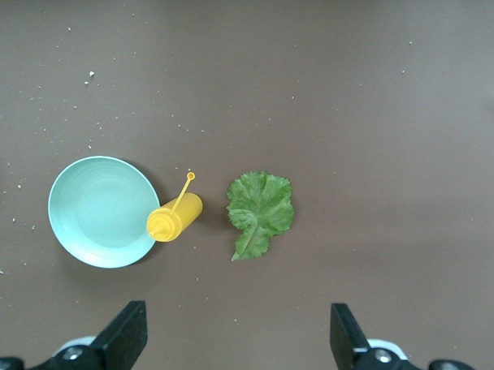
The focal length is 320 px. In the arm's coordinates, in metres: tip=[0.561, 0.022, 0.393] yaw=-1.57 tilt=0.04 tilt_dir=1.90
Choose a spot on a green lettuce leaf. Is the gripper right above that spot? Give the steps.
Green lettuce leaf: at (261, 210)
Spot straight below the gripper: (261, 202)
Offset right in the image ≈ -0.001 m
Offset up in the image ≈ -0.015 m
Image right, in the arm's axes = (cos(yaw), sin(yaw)) = (cos(-1.57), sin(-1.57)) = (0.001, -1.000)
Image up, in the arm's axes = (-sin(yaw), cos(yaw)) = (1.000, 0.001)
Move = offset right × image right + offset up × image up = -0.001 × (0.001, -1.000) + (-0.015) × (1.000, 0.001) = (-0.015, 0.001) m
Goal = tip + move = (0.561, 0.022) + (-0.015, 0.001) = (0.546, 0.023) m
Distance to move = √((-0.015)² + 0.001²) = 0.015 m
Lined up (within 0.02 m)? 0.015 < 0.02, so yes
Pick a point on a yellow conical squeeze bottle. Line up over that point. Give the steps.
Yellow conical squeeze bottle: at (168, 221)
Spot straight below the gripper: (261, 202)
Offset right in the image ≈ -0.118 m
Offset up in the image ≈ -0.004 m
Image right, in the arm's axes = (cos(yaw), sin(yaw)) = (cos(-1.57), sin(-1.57)) = (0.001, -1.000)
Image up, in the arm's axes = (-sin(yaw), cos(yaw)) = (1.000, 0.001)
Move = offset right × image right + offset up × image up = -0.118 × (0.001, -1.000) + (-0.004) × (1.000, 0.001) = (-0.004, 0.118) m
Goal = tip + move = (0.561, 0.022) + (-0.004, 0.118) = (0.557, 0.140) m
Distance to move = √((-0.004)² + 0.118²) = 0.118 m
Lined up to begin with (within 0.02 m)? 0.118 ≥ 0.02, so no
